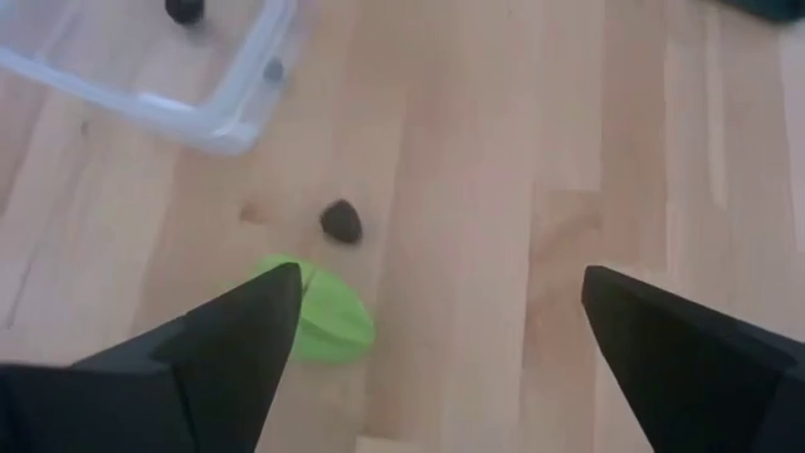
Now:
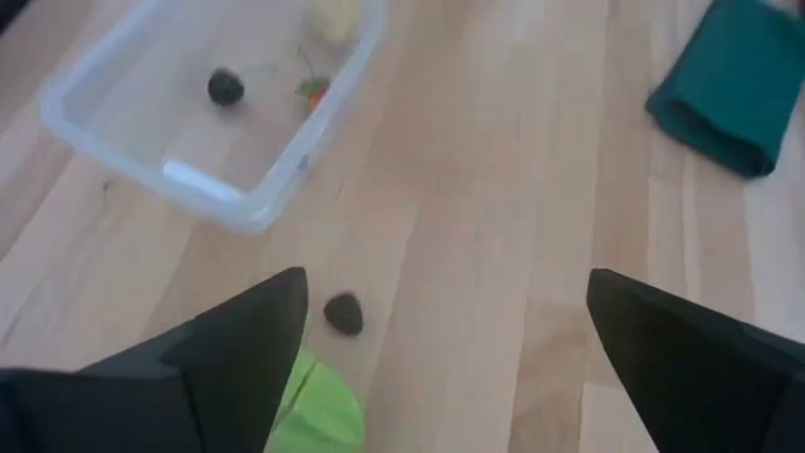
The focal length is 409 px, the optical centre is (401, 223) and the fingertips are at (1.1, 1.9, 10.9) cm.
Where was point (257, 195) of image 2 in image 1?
[212, 111]
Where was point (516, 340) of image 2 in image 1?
[523, 233]
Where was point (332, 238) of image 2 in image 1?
[319, 148]
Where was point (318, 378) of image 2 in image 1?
[320, 284]
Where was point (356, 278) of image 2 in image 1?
[350, 186]
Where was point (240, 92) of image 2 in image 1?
[200, 8]
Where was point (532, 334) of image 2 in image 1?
[541, 223]
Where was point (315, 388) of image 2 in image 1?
[318, 294]
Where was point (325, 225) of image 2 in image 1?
[309, 136]
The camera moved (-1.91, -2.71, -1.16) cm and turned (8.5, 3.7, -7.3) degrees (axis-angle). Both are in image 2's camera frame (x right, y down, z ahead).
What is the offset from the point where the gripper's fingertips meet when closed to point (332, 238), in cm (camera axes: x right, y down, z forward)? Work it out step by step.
Match in image 1: (319, 148)
Lens distortion: small
Corrected for the turn = (319, 148) rotated by (-8.5, -3.7, 7.3) degrees = (299, 197)
Shift in y = 197 − 238 = -41 px
Pixels from centre = 197 − 223 = -26 px
Depth = (focal length × move down − pixels from centre × move ahead) / shift = (409 × (-2.71) − (-26) × (-1.16)) / (-41) = (-1108.39 − 30.16) / (-41) = -1138.55 / (-41) = 27.8 cm
Right of the camera = (x − centre x) × depth / focal length = (332 − 401) × 27.8 / 409 = -4.7 cm
Down from the camera = (y − centre y) × depth / focal length = (238 − 223) × 27.8 / 409 = 1.0 cm
Offset = (right, down, depth) − fingertips = (-4.7, 1.0, 27.8) − (1.1, 1.9, 10.9) = (-5.8, -0.9, 16.9) cm
Between the fingers? no
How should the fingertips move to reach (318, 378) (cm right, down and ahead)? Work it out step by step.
Match in image 1: (320, 284)
Lens distortion: small
Corrected for the turn = (320, 284) rotated by (-8.5, -3.7, 7.3) degrees = (278, 336)
Shift in y = 336 − 378 = -42 px
Pixels from centre = 336 − 223 = 113 px
Depth = (focal length × move down − pixels from centre × move ahead) / shift = (409 × (-2.71) − 113 × (-1.16)) / (-42) = (-1108.39 − (-131.08)) / (-42) = -977.31 / (-42) = 23.3 cm
Right of the camera = (x − centre x) × depth / focal length = (318 − 401) × 23.3 / 409 = -4.7 cm
Down from the camera = (y − centre y) × depth / focal length = (378 − 223) × 23.3 / 409 = 8.8 cm
Offset = (right, down, depth) − fingertips = (-4.7, 8.8, 23.3) − (1.1, 1.9, 10.9) = (-5.8, 6.9, 12.4) cm
Between the fingers? no
